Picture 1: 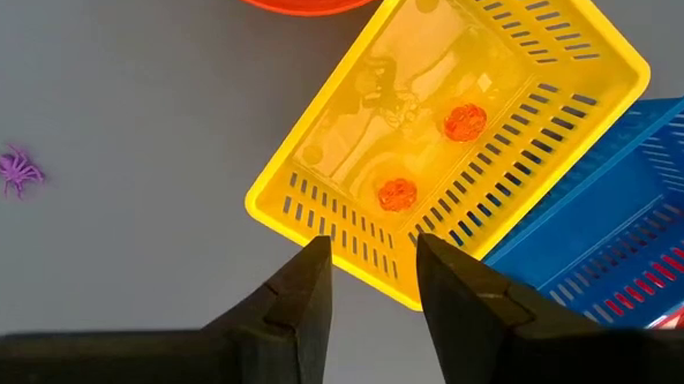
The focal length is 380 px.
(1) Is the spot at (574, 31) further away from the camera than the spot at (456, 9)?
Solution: No.
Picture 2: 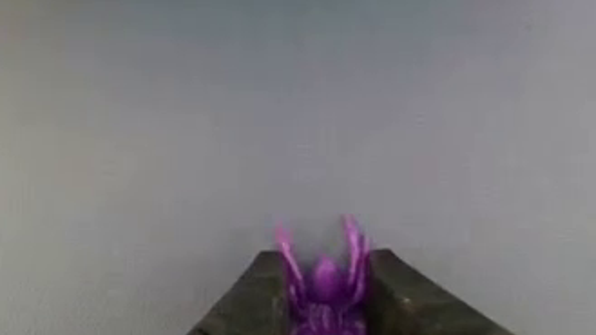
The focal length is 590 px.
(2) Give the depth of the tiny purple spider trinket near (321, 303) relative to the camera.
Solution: Approximately 98 mm.
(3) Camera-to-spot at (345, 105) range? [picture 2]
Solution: Close to 109 mm.
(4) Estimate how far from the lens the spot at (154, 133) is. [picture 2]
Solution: That's 107 mm.
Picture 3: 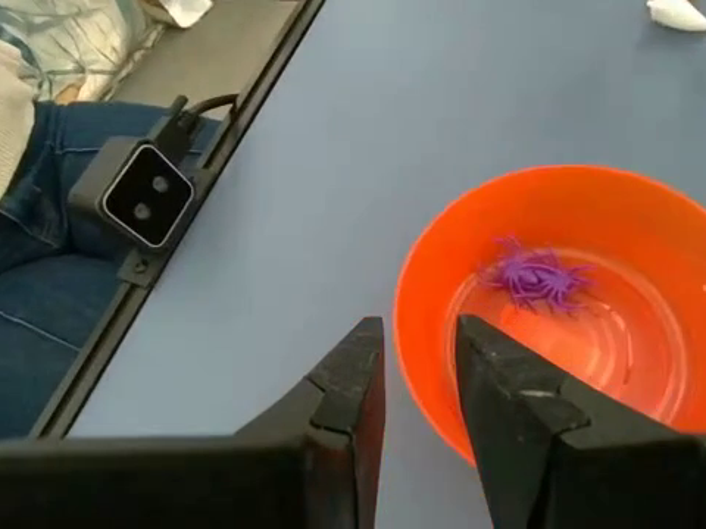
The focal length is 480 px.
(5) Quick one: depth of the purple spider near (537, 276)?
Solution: 199 mm from the camera.
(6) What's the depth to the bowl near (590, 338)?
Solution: It's about 186 mm away.
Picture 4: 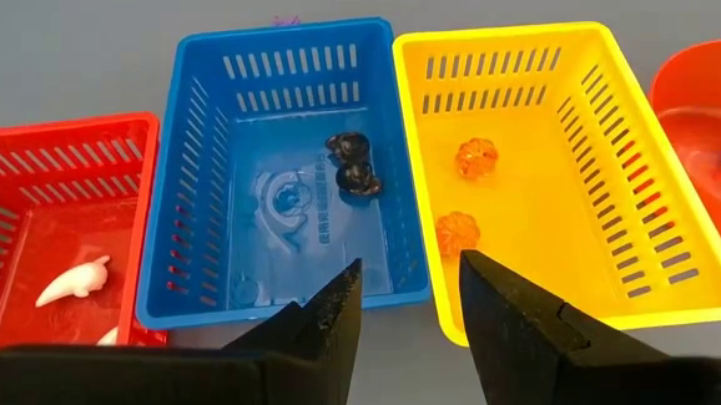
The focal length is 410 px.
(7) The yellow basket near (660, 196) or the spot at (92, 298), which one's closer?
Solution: The nearer one is the yellow basket near (660, 196).
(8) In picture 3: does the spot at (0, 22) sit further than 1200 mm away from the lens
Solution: Yes.
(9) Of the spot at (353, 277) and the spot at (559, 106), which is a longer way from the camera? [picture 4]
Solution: The spot at (559, 106), by depth.
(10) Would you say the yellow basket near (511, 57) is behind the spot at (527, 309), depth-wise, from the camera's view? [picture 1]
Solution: Yes.
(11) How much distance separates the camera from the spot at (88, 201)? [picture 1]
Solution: I'd say 213 mm.
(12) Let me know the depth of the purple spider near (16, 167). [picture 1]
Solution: It's 201 mm away.
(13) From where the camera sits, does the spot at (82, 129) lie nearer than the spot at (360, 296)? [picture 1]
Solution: Yes.
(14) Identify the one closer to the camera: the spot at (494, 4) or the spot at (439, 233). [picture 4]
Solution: The spot at (439, 233), by the look of it.
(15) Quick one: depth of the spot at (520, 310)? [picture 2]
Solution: The camera is 103 mm from the spot at (520, 310).
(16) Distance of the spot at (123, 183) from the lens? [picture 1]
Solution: Depth: 211 mm.
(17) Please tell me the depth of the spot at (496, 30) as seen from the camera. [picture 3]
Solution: Its depth is about 287 mm.
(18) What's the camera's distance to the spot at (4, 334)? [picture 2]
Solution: I'd estimate 100 mm.
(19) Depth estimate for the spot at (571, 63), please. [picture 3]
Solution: About 258 mm from the camera.
